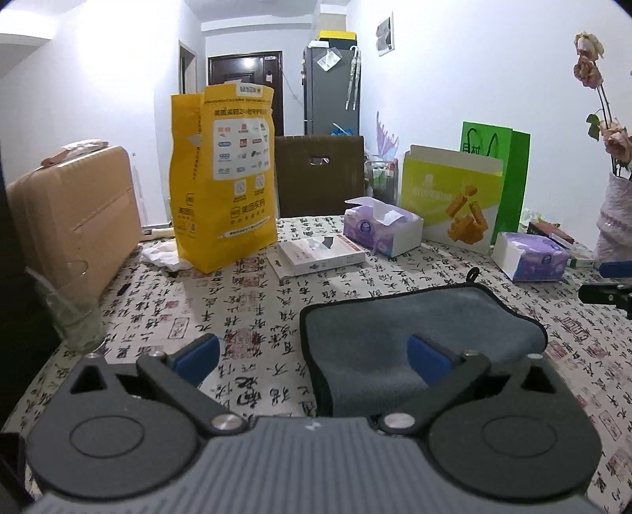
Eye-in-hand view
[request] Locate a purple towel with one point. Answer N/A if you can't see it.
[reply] N/A
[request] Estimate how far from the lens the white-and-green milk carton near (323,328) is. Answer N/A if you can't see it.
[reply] N/A
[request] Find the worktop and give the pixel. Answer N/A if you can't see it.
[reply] (277,301)
